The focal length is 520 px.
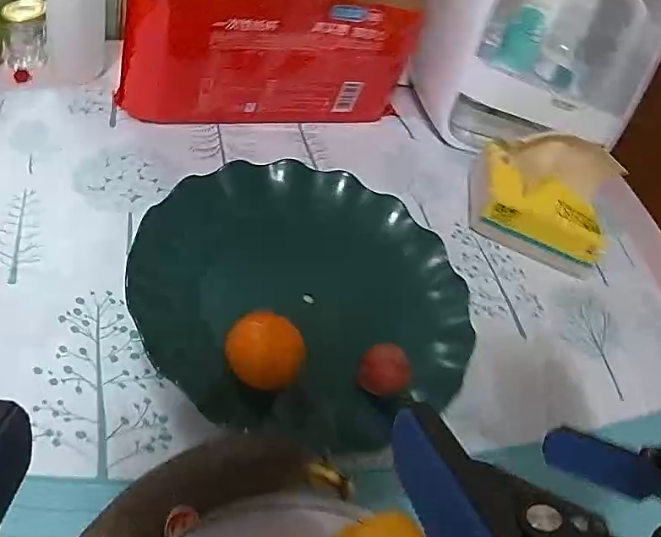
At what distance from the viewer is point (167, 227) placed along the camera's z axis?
0.343 metres

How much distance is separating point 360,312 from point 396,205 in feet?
0.345

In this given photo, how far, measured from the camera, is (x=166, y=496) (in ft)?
0.699

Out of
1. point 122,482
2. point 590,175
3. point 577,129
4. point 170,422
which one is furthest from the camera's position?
point 577,129

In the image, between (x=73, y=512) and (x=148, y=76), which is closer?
(x=73, y=512)

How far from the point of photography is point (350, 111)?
1.717ft

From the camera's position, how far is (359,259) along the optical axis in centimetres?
39.8

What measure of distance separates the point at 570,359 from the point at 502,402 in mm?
99

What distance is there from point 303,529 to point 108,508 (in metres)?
0.108

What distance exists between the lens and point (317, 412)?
11.95 inches

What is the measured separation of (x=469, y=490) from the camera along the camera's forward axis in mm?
88

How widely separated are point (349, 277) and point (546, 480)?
211 mm

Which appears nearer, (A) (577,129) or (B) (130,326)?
(B) (130,326)

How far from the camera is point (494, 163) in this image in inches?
18.70

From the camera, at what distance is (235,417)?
272mm

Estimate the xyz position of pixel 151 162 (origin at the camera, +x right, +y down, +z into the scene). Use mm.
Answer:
(-148, -90, 412)

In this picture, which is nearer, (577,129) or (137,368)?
(137,368)

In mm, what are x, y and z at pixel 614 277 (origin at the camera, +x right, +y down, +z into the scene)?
(317, 9, 513)

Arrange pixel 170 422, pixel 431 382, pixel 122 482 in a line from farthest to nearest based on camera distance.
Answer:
1. pixel 431 382
2. pixel 170 422
3. pixel 122 482

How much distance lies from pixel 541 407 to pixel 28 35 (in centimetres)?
58.6

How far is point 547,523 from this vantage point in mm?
78

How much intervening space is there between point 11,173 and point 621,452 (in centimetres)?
44.2

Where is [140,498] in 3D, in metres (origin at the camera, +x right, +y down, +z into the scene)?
(-0.083, 0.107, 0.211)
